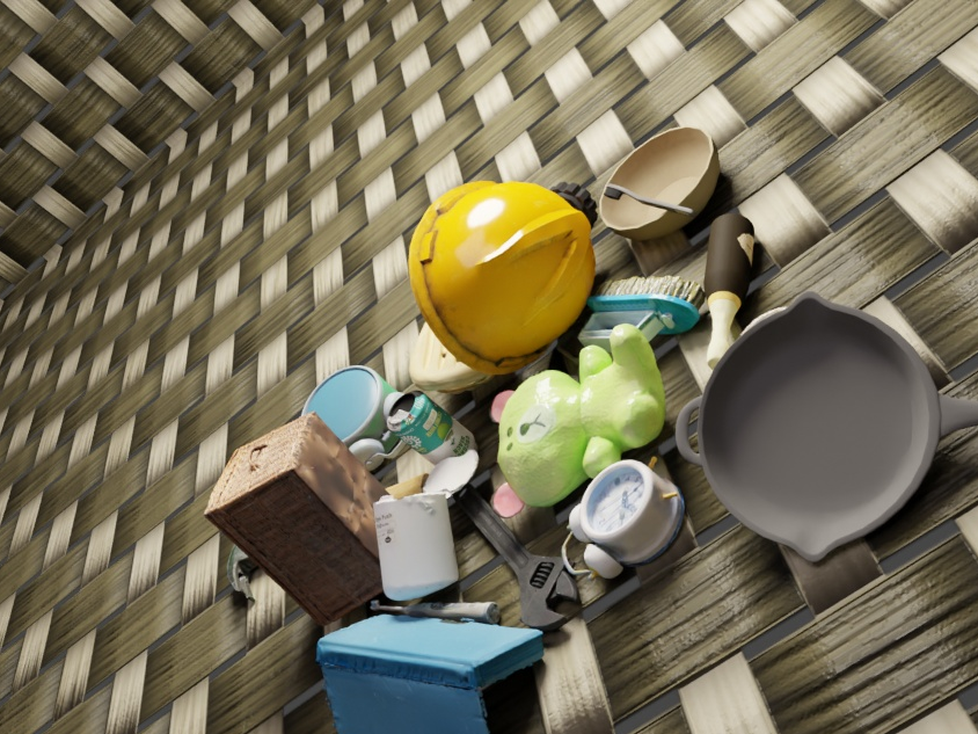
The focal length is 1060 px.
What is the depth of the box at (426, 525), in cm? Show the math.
Edge pixels: (442, 460), (417, 599)
Real span parallel to the image plane ≈ 14.5 cm
Span in pixels = √((442 − 417)² + (599 − 460)²) = 141 px
Depth = focal length × real span / span in pixels = 1060 × 14.5 / 141 = 109.0 cm
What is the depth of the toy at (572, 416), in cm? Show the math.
Edge pixels: (498, 465), (656, 360)
Real span parallel to the image plane ≈ 18.4 cm
Span in pixels = √((656 − 498)² + (465 − 360)²) = 190 px
Depth = focal length × real span / span in pixels = 1060 × 18.4 / 190 = 102.7 cm
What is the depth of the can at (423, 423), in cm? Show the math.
Edge pixels: (389, 394), (462, 455)
Real span parallel to the image plane ≈ 10.5 cm
Span in pixels = √((462 − 389)² + (455 − 394)²) = 95 px
Depth = focal length × real span / span in pixels = 1060 × 10.5 / 95 = 117.2 cm
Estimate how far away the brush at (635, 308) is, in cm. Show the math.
Edge pixels: (577, 335), (703, 311)
Real span parallel to the image plane ≈ 13.2 cm
Span in pixels = √((703 − 577)² + (335 − 311)²) = 128 px
Depth = focal length × real span / span in pixels = 1060 × 13.2 / 128 = 109.3 cm
